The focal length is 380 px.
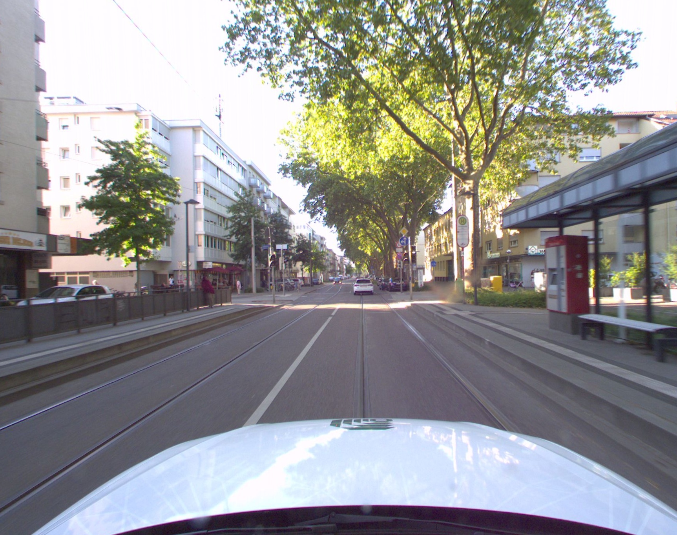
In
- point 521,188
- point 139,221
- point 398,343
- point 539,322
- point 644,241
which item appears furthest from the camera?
point 521,188

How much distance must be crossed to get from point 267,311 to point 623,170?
1591cm

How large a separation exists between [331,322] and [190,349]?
16.8 ft

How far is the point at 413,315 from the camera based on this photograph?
1439 cm

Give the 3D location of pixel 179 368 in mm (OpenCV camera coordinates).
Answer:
(-2830, 1787, 6945)

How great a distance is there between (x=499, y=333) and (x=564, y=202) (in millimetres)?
2788

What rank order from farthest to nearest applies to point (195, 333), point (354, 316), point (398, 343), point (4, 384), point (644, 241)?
point (354, 316) → point (195, 333) → point (398, 343) → point (644, 241) → point (4, 384)

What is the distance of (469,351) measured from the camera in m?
7.26

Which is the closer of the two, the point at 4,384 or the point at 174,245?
the point at 4,384

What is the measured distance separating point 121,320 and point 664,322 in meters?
13.1

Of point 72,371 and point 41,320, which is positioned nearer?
point 72,371

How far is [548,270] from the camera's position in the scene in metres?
8.17

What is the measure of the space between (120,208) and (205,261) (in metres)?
20.2

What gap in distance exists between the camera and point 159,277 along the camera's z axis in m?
38.5

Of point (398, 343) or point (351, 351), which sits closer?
point (351, 351)

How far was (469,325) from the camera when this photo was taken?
8719mm

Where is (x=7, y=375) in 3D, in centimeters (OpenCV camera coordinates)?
(-452, 146, 543)

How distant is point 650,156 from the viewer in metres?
4.00

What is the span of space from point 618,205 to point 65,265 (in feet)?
138

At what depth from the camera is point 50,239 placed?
60.2 ft

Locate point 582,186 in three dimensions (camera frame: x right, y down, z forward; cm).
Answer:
(352, -114, 533)

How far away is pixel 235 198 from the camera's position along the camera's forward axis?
5052cm

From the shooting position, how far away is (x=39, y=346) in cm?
808
